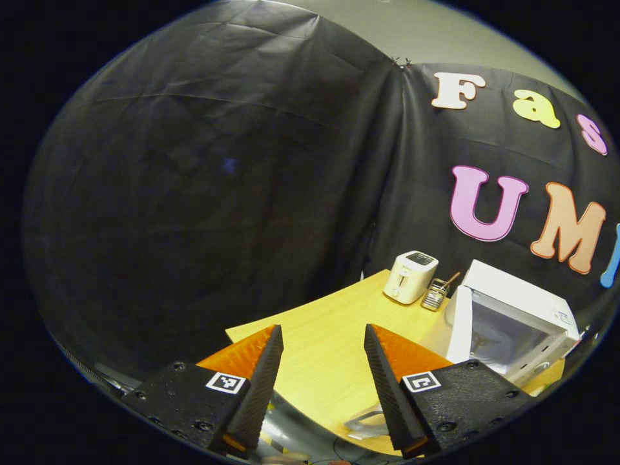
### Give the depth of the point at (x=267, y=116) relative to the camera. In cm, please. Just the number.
49.7

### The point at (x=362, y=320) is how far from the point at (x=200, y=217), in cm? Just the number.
52.9

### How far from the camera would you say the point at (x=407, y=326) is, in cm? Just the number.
49.0

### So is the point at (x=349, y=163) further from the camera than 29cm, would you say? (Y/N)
Y

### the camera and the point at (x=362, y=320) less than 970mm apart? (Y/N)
Y

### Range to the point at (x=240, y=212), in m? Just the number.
0.547

